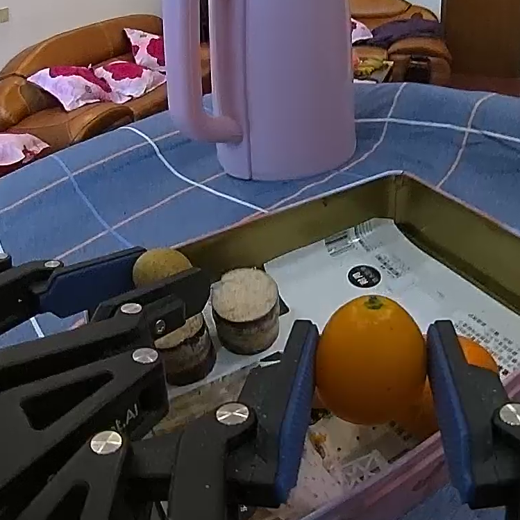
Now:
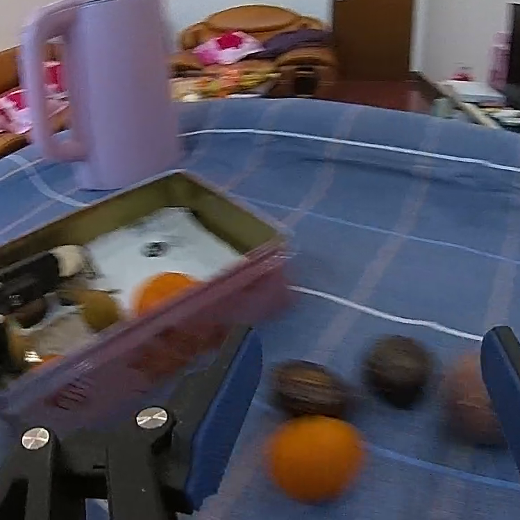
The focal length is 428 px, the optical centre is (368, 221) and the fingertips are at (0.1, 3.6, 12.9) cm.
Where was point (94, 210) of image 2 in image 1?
[279, 217]
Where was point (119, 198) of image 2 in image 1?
[316, 203]
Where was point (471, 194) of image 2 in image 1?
out of view
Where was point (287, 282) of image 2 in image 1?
out of view
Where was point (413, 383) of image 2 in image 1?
out of view
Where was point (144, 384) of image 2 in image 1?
[414, 501]
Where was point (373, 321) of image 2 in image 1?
out of view
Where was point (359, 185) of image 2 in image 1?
out of view
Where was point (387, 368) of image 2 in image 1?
out of view
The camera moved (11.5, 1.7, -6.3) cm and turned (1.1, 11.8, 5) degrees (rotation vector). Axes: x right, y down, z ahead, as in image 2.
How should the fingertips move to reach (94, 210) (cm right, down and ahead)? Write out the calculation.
Same point in image 1: (279, 217)
Lens distortion: too large to triangulate
Depth by eye ≈ 27.7 cm
Right of the camera ≈ -20.8 cm
Down from the camera ≈ -0.9 cm
Offset = (right, down, depth) - fingertips = (-20.8, -0.9, 27.7) - (0.1, 3.6, 12.9) = (-20.9, -4.5, 14.8) cm
Between the fingers? no
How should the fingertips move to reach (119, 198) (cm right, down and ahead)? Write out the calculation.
Same point in image 1: (316, 203)
Lens distortion: too large to triangulate
Depth by eye ≈ 29.2 cm
Right of the camera ≈ -19.3 cm
Down from the camera ≈ -1.8 cm
Offset = (right, down, depth) - fingertips = (-19.3, -1.8, 29.2) - (0.1, 3.6, 12.9) = (-19.4, -5.4, 16.3) cm
Between the fingers? no
